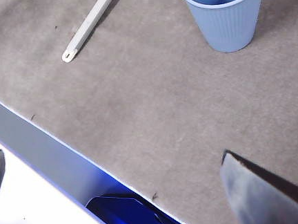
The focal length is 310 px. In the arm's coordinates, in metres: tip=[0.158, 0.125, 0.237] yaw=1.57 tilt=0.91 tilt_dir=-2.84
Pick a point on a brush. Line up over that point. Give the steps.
Brush: pixel (99, 5)
Where the gripper would land: (192, 220)
Gap right in the image ~ -0.106 m
Gap up in the image ~ 0.319 m
Image right, in the arm's axes = (cos(yaw), sin(yaw)) = (cos(1.57), sin(1.57)) = (0.001, 1.000)
Image up, in the arm's axes = (-sin(yaw), cos(yaw)) = (-1.000, 0.001)
Move = gap right * image right + gap up * image up = -0.106 * (0.001, 1.000) + 0.319 * (-1.000, 0.001) = (-0.319, -0.106) m
Goal = tip + move = (0.158, 0.125) + (-0.319, -0.106) = (-0.161, 0.019) m
Distance to move = sqrt((-0.319)**2 + (-0.106)**2) = 0.336 m
Lined up to begin with (within 0.02 m)? 0.336 >= 0.02, so no
